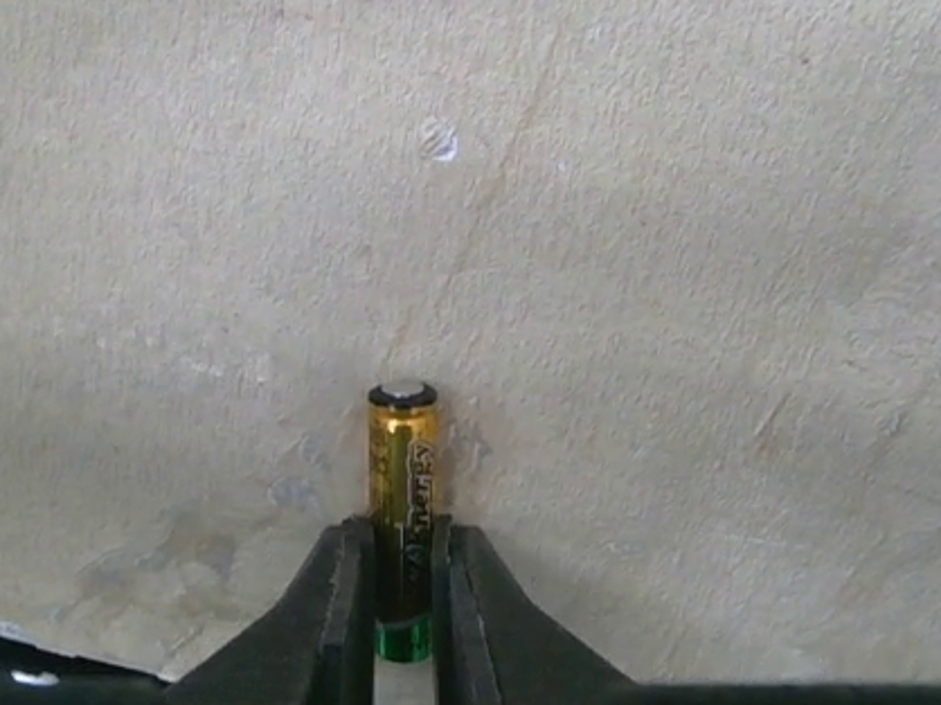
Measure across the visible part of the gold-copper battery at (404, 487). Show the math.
Actual span ≈ 4.4 cm
Edges: (402, 384), (409, 661)
Apparent span = √((409 − 402)² + (661 − 384)²) = 277 px
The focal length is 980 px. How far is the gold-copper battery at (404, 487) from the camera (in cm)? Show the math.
Depth = focal length × actual span / apparent span = 980 × 4.4 / 277 = 15.6 cm
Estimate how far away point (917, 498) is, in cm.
14.3
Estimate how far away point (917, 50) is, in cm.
12.7
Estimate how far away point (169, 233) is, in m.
0.15
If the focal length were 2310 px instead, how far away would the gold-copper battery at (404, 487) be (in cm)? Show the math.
Depth = focal length × actual span / apparent span = 2310 × 4.4 / 277 = 36.7 cm
